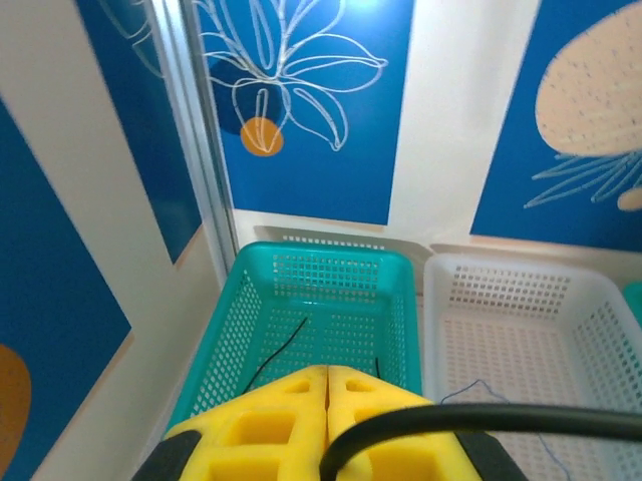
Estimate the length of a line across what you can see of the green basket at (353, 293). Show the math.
Real span ≈ 27.4 cm
Opposite edges: (203, 336), (415, 308)
Apparent span = √((415 − 203)² + (336 − 308)²) = 214 px
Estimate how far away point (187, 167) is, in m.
0.557
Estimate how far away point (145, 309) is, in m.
0.493
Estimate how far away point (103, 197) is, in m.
0.398
